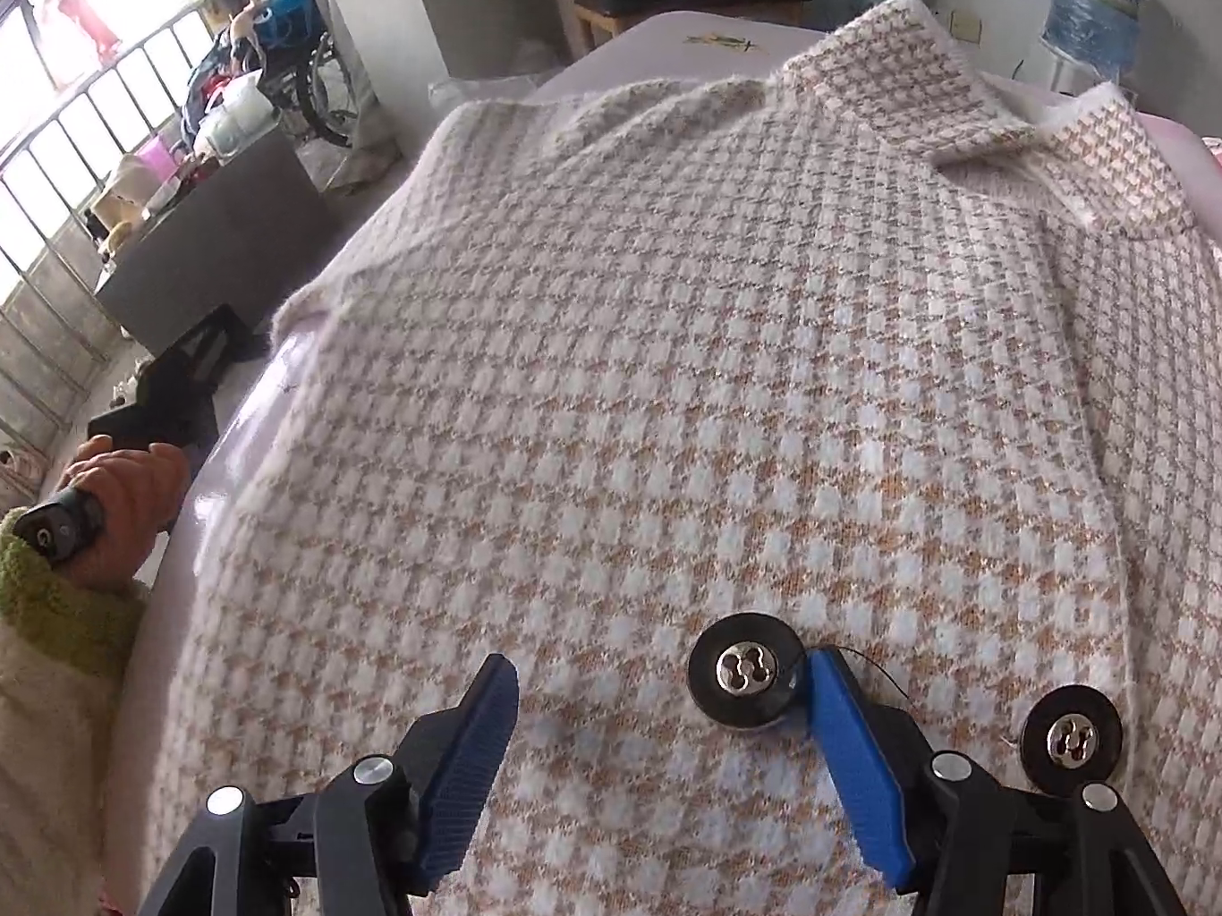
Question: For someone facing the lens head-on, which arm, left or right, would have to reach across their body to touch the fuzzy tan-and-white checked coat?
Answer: right

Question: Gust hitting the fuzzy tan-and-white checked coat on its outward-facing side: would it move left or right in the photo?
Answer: left

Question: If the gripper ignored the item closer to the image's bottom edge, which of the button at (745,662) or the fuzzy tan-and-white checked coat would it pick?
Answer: the fuzzy tan-and-white checked coat

